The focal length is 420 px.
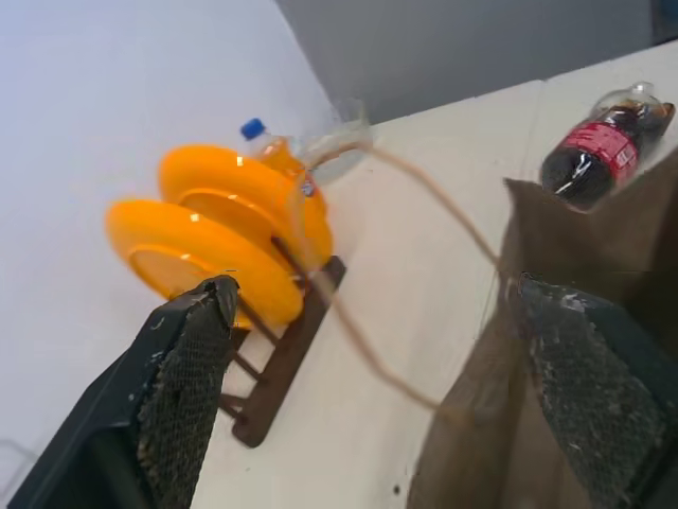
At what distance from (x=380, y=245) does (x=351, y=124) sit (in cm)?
27.2

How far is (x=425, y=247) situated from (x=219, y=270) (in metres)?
0.202

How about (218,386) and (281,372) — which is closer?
(218,386)

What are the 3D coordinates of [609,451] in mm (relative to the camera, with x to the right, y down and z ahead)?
(44, 32, 67)

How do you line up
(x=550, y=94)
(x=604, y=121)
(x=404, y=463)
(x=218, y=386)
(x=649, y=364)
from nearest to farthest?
(x=649, y=364), (x=218, y=386), (x=404, y=463), (x=604, y=121), (x=550, y=94)

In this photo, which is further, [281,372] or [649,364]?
[281,372]

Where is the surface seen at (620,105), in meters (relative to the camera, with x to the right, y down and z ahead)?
(0.251, -0.135, 0.370)

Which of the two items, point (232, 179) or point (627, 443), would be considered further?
point (232, 179)

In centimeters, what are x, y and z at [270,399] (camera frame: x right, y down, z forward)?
(-5.9, 12.4, 36.3)

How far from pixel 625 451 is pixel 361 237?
0.426 meters

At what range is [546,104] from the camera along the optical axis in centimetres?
50.0

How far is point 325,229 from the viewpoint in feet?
1.352

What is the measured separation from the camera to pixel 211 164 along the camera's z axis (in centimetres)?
36.1

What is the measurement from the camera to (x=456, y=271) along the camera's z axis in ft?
1.232

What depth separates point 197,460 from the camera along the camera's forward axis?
0.076 metres

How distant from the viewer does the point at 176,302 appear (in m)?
0.083

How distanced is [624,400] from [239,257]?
291mm

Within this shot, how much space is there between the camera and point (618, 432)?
6.5 centimetres

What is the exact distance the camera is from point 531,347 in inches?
3.65

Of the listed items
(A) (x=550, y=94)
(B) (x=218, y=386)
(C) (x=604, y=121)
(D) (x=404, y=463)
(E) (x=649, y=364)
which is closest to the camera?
(E) (x=649, y=364)

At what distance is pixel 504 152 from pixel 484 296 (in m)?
0.211

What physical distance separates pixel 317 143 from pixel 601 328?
2.080 feet

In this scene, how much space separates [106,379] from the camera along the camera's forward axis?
0.064 meters
